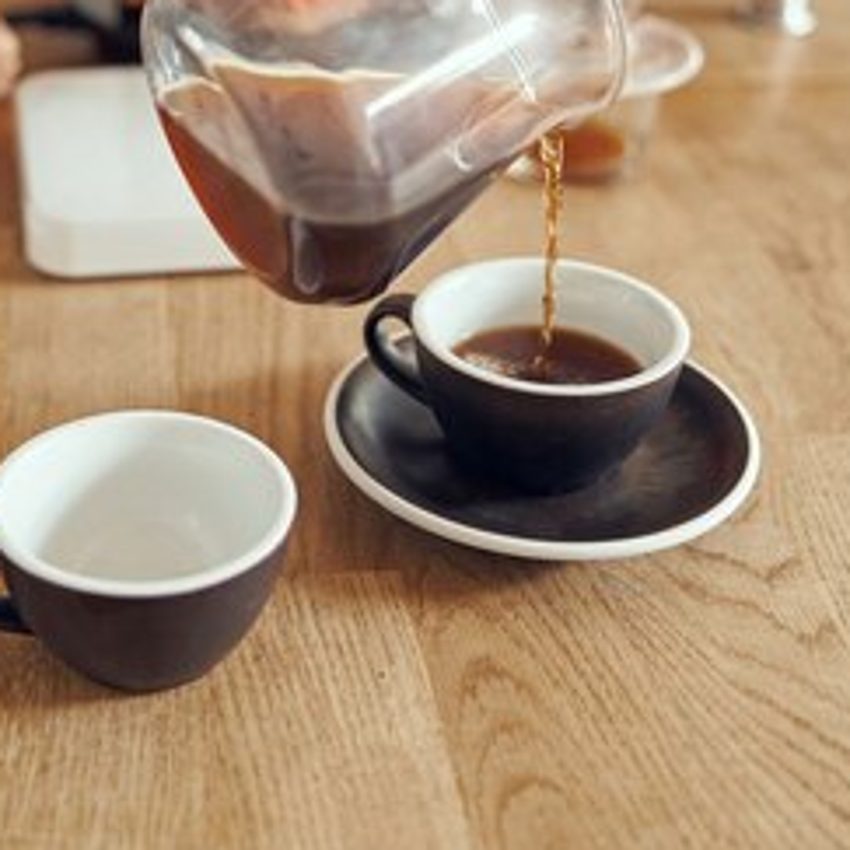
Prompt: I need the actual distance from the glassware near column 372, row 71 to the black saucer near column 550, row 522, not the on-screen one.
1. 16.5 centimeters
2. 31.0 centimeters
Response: 1.

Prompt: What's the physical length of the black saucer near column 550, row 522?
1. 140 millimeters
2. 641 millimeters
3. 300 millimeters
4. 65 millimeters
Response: 1.

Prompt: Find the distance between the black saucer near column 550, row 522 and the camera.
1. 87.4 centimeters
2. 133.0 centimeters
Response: 1.

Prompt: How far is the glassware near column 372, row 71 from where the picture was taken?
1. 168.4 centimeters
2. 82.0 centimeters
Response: 2.

